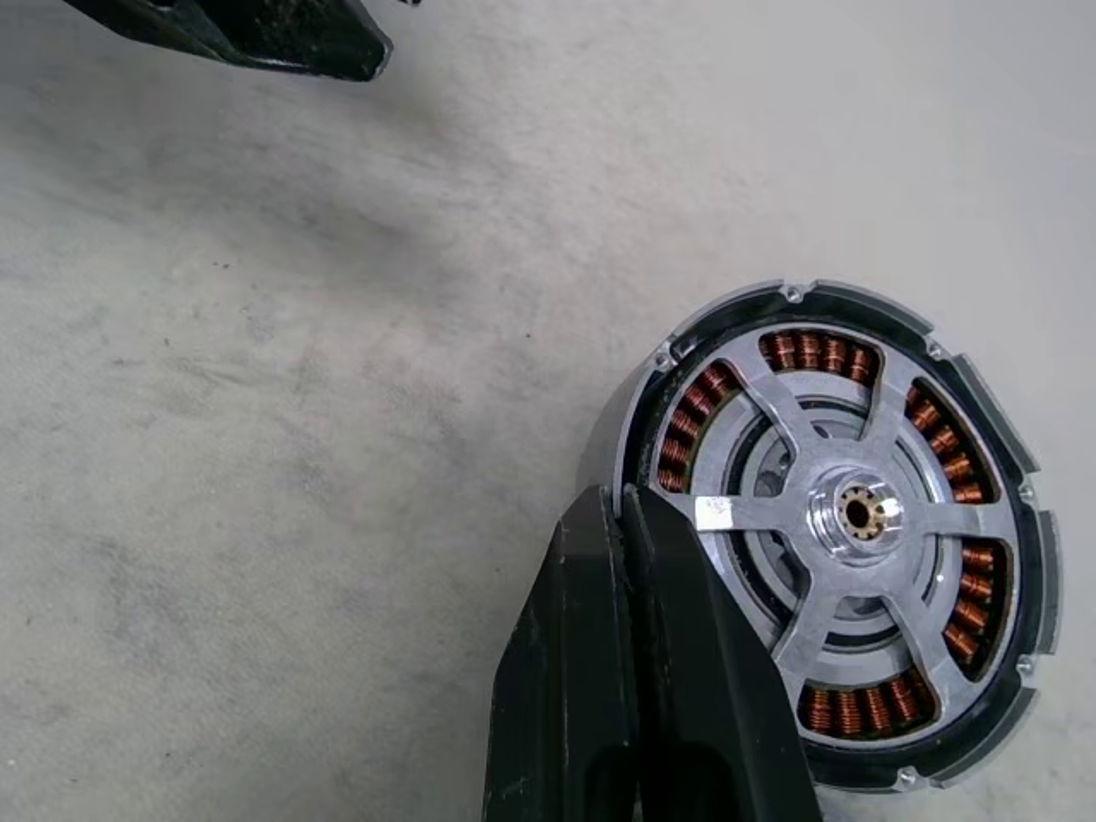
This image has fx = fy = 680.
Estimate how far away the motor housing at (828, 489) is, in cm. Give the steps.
Real span ≈ 7.6 cm
Edge pixels: (690, 317), (1017, 724)
Span in the image = √((1017 − 690)² + (724 − 317)²) = 522 px
Distance from the camera = focal length × real span / span in the image = 680 × 7.6 / 522 = 9.9 cm
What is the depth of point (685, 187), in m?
0.19
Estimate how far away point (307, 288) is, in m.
0.13
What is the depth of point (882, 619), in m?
0.10
